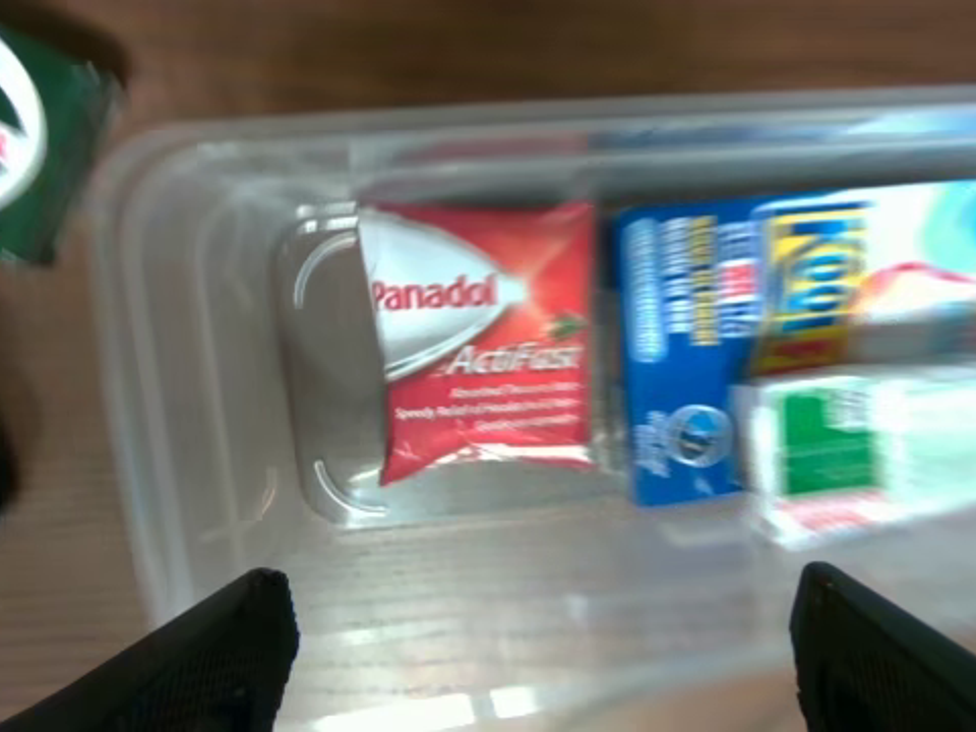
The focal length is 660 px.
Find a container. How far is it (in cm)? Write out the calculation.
Pixel: (552, 602)
Edge pixels: (629, 99), (658, 688)
Span in pixels = √((658 − 629)² + (688 − 99)²) = 590 px
Actual span ≈ 23.2 cm
Distance from the camera = focal length × actual span / span in pixels = 660 × 23.2 / 590 = 26.0 cm
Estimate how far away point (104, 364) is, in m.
0.22
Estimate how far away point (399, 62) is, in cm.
22.5
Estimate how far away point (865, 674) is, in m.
0.07
